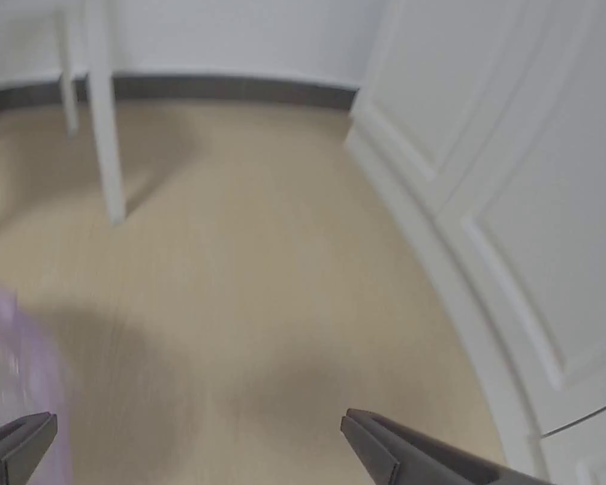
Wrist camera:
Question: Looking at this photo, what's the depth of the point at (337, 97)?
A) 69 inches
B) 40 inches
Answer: B

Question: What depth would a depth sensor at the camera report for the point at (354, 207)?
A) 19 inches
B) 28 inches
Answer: B

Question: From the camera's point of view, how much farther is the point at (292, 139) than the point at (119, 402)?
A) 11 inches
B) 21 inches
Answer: B

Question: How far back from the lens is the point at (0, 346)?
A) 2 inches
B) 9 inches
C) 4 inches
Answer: C

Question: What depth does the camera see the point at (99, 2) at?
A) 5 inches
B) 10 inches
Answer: B

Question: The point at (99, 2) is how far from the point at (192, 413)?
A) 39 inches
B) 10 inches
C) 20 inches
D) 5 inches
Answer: C

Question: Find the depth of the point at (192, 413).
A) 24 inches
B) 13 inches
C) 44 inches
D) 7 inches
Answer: B

